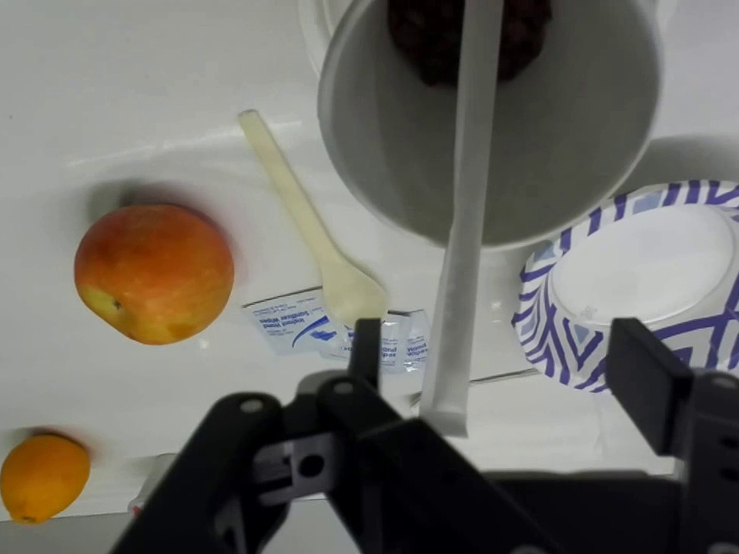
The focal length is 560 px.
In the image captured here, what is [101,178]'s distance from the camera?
0.301m

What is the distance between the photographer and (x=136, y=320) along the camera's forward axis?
288 mm

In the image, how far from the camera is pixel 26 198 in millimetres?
313

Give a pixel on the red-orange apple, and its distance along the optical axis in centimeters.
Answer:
(155, 273), 27.4 centimeters

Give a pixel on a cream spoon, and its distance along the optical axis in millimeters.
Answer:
(290, 199), 295 millimeters

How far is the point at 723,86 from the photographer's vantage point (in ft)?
0.779

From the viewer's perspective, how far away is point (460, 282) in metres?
0.154

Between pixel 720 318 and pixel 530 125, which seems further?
pixel 720 318

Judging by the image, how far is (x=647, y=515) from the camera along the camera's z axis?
85 millimetres

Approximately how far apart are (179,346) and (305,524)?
0.227 metres

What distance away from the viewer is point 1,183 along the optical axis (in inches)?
12.11

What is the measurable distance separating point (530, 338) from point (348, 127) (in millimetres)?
194

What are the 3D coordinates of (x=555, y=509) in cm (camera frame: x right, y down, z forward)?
(2.9, 3.6, 8.5)

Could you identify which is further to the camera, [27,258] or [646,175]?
[27,258]

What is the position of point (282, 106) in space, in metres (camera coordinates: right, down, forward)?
(-0.040, -0.079, 0.263)

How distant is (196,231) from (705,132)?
0.811ft

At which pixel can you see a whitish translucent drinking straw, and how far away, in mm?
(472, 192), 165 mm

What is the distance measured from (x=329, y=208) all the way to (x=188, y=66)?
0.093 m

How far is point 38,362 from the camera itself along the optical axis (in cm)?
41.0

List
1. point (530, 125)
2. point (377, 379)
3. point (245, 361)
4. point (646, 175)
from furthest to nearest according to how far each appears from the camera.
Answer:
point (245, 361), point (646, 175), point (530, 125), point (377, 379)
